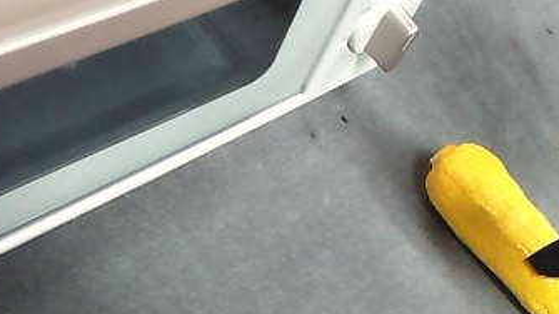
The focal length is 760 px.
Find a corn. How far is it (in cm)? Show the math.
Pixel: (473, 191)
Endpoints: (492, 269), (549, 224)
Span in the image = sqrt((549 - 492)**2 + (269 - 224)**2) = 73 px
Real span ~ 3.9 cm
Distance = focal length * real span / span in the image = 760 * 3.9 / 73 = 40.6 cm
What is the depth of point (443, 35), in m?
0.495
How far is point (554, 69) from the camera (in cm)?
51.9
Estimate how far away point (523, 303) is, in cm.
41.0
